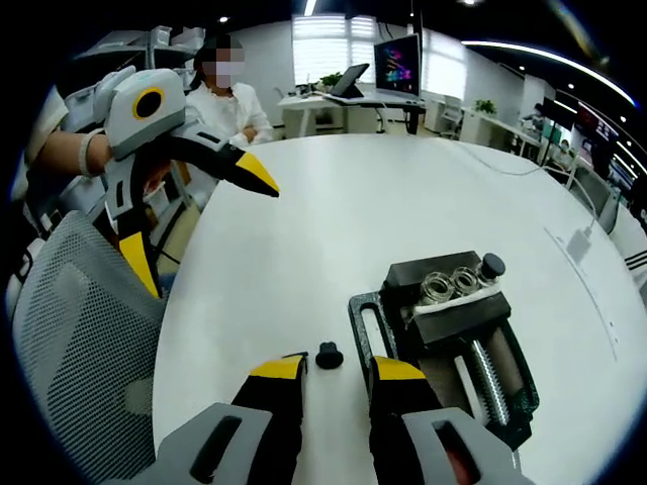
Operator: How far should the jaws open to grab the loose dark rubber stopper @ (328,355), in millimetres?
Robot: around 18 millimetres
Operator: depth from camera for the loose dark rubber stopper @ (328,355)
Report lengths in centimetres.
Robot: around 13.1 centimetres
